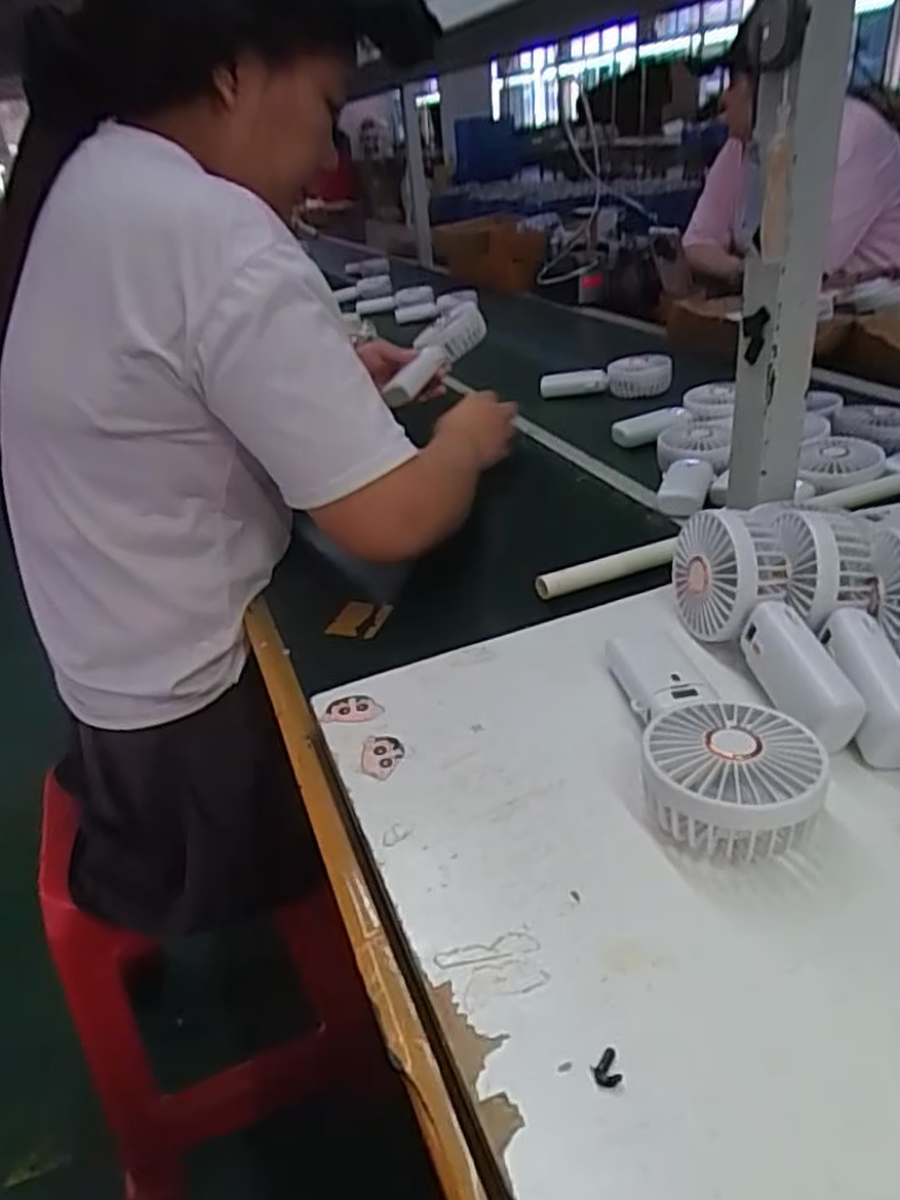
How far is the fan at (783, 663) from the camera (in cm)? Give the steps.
Edge pixels: (719, 509), (829, 752)
Actual size ≈ 16.7 cm
Size in pixels = sqrt((829 - 719)^2 + (752 - 509)^2) = 267 px
Focal length ≈ 780 px
Depth = focal length * actual size / size in pixels = 780 * 16.7 / 267 = 48.8 cm
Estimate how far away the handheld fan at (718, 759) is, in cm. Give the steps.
Edge pixels: (606, 654), (825, 801)
Actual size ≈ 15.1 cm
Size in pixels = sqrt((825 - 606)^2 + (801 - 654)^2) = 264 px
Depth = focal length * actual size / size in pixels = 780 * 15.1 / 264 = 44.6 cm
